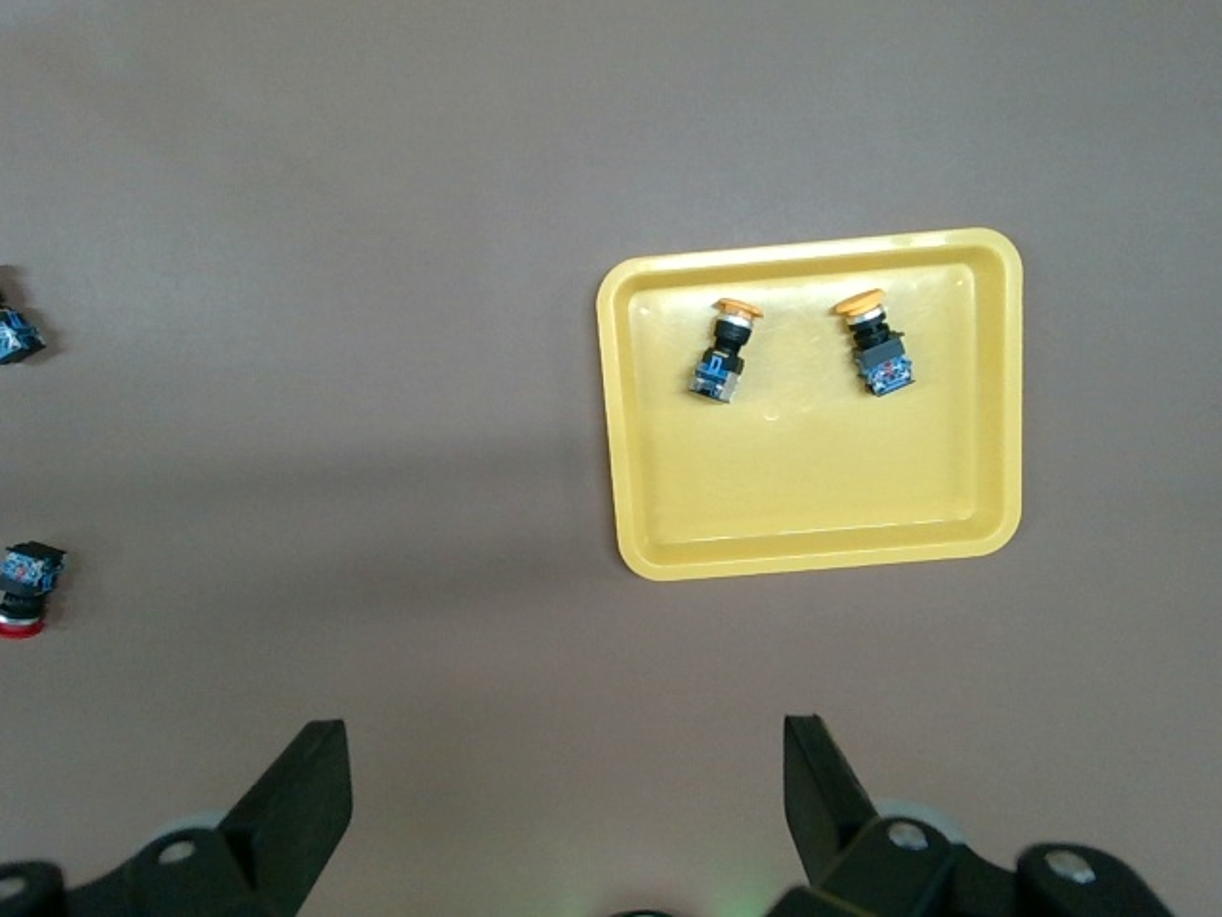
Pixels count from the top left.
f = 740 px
the yellow tray at [812, 472] - width ... 0.330 m.
the yellow tray at [812, 472] observed depth ... 0.625 m.
